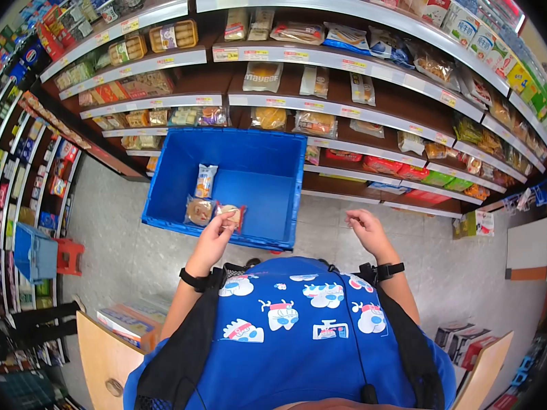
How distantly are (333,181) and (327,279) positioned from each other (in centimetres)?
113.7

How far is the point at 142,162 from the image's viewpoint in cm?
128.3

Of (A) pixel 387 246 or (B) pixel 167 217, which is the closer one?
(A) pixel 387 246

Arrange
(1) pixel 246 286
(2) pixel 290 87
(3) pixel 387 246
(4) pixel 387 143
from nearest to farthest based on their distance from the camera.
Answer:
(1) pixel 246 286 → (3) pixel 387 246 → (2) pixel 290 87 → (4) pixel 387 143

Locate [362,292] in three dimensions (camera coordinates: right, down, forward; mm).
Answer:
(136, 132, 277)

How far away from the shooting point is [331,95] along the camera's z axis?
1.917ft

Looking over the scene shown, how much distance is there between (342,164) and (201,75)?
81.0 cm

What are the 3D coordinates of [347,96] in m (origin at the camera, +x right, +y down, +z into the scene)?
(0.241, -0.348, 0.584)

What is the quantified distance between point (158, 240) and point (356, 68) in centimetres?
164.6

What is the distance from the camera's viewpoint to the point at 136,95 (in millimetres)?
614

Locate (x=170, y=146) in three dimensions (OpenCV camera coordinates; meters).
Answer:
(-0.428, -0.248, 0.782)

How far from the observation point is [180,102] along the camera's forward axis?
2.121 ft

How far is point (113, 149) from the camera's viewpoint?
3.491 feet

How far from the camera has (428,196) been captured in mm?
1203

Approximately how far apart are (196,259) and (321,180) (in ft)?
3.578

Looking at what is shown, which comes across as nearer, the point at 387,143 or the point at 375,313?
the point at 375,313

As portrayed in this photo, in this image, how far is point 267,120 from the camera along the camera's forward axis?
79.6 centimetres

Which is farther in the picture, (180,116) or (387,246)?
(180,116)

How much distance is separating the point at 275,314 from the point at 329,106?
60.0cm

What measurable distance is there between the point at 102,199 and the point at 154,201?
132.7cm

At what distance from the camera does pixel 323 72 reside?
58.3 cm

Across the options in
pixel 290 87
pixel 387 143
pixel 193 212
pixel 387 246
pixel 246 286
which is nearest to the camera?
pixel 246 286

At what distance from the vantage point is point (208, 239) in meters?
0.442
